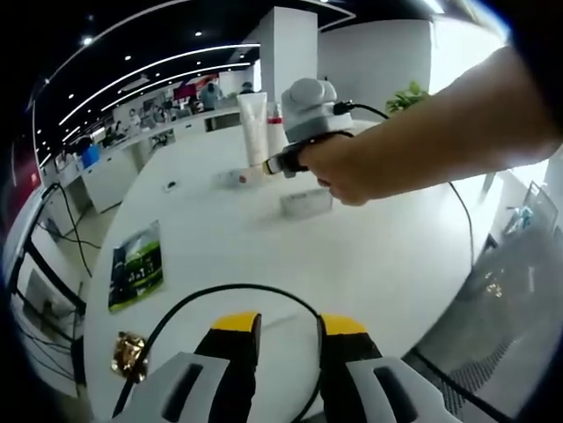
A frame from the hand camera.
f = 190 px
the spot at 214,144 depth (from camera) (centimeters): 66.2
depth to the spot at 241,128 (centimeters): 87.5
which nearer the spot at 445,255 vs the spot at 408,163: spot at 408,163
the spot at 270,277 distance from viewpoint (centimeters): 21.0
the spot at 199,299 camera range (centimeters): 18.5
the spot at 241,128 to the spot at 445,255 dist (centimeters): 101.6
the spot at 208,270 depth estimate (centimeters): 21.6
